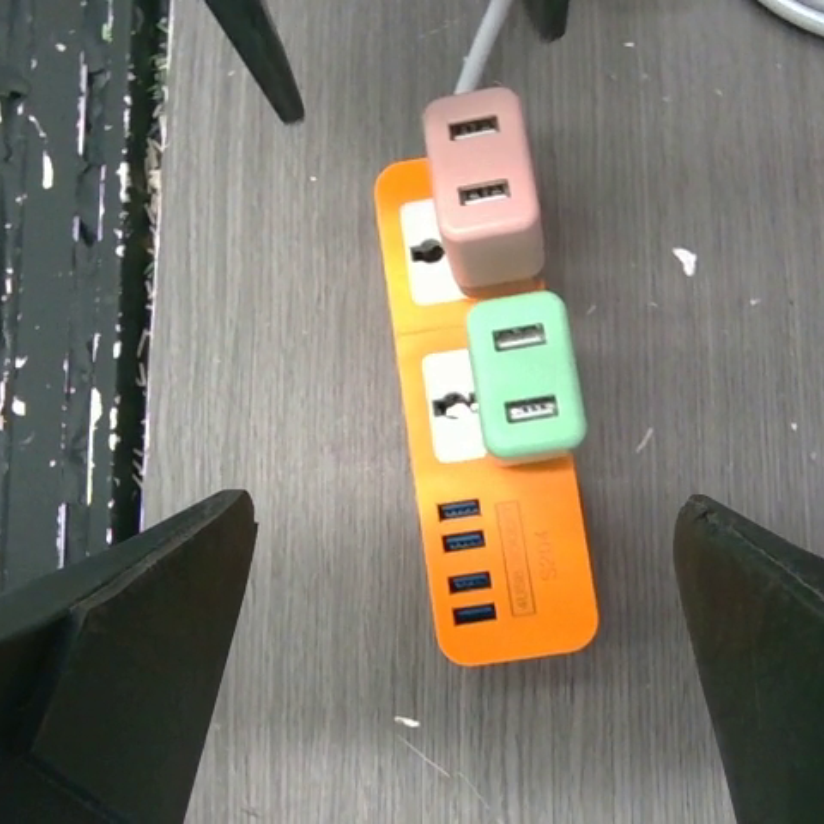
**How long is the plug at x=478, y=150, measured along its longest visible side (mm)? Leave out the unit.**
49

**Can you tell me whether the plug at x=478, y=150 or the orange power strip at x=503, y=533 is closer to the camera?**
plug

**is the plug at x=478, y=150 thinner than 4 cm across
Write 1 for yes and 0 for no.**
1

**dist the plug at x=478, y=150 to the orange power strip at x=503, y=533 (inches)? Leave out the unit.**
4.2

